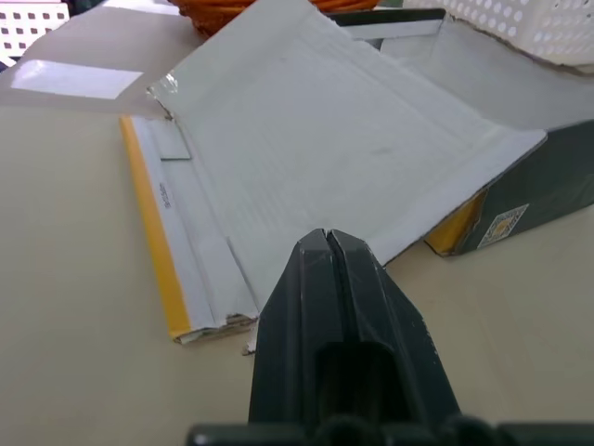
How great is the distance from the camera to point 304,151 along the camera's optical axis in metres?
0.163

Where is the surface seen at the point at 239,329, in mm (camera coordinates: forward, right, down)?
(126, -20, 36)

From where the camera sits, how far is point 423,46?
282 mm

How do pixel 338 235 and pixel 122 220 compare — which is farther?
pixel 122 220

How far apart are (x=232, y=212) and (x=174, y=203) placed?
0.027 m

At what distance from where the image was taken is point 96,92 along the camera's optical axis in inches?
9.77

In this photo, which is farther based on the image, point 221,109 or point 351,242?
point 221,109

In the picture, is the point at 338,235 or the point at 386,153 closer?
the point at 338,235

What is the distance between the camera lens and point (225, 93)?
21.2 centimetres

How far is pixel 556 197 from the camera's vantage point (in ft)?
0.554

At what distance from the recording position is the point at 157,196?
0.163 metres

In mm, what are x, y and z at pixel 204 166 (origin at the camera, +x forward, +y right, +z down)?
(189, -48, -30)

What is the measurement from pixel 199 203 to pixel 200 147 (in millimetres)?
46

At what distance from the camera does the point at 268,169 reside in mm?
169

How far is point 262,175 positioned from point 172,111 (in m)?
0.102

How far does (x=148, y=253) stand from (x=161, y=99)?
137mm

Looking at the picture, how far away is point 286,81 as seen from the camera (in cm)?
19.3

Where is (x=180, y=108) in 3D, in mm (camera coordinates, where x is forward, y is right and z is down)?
(228, -74, -73)

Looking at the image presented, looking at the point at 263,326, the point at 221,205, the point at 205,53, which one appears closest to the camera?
the point at 263,326

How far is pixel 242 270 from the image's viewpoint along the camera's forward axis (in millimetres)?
141

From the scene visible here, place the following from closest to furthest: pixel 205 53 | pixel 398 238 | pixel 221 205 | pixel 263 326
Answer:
pixel 263 326, pixel 398 238, pixel 221 205, pixel 205 53

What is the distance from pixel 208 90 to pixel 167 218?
10.4 cm

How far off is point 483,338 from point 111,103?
0.249 meters
